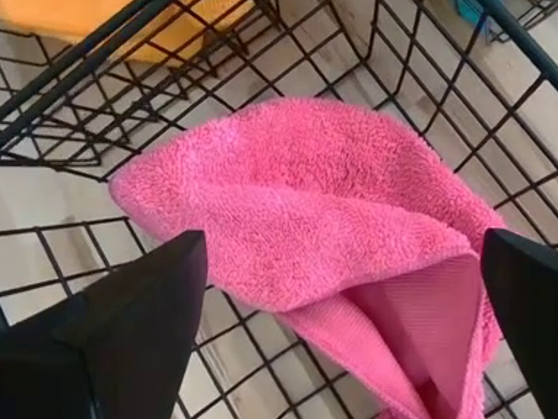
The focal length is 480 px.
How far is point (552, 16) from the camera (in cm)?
26.8
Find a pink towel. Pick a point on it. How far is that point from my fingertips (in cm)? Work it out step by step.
Where the fingertips would meet: at (346, 250), depth ≈ 10.9 cm
Pink towel: at (341, 218), depth ≈ 22.0 cm
Ahead = object depth − fingertip depth = 22.0 − 10.9 = 11.1 cm
Right of the fingertips ≈ 0.8 cm
Down from the fingertips ≈ 0.4 cm
Straight-line distance = √(ahead² + right² + down²) = √(11.1² + 0.8² + 0.4²) = 11.1 cm
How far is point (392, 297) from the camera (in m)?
0.241
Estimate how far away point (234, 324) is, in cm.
29.4
